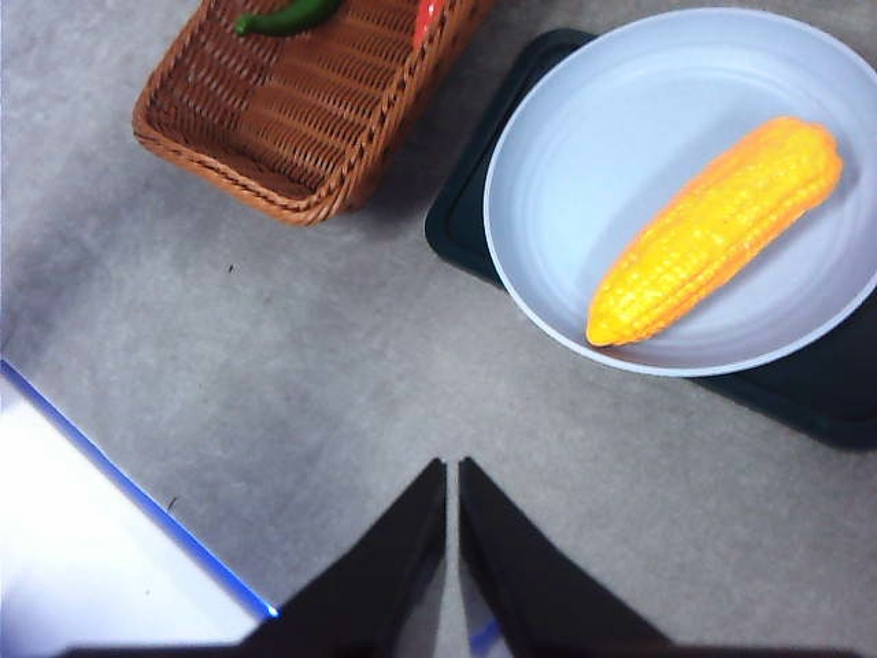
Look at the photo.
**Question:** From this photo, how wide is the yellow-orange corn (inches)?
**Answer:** For the yellow-orange corn, the width is 1.7 inches.

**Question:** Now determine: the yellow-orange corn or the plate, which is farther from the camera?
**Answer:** Ranking the yellow-orange corn and the plate by depth, the farther comes out as the plate.

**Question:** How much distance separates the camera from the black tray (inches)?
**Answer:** Relative to the camera, the black tray sits at a depth of 11.2 inches.

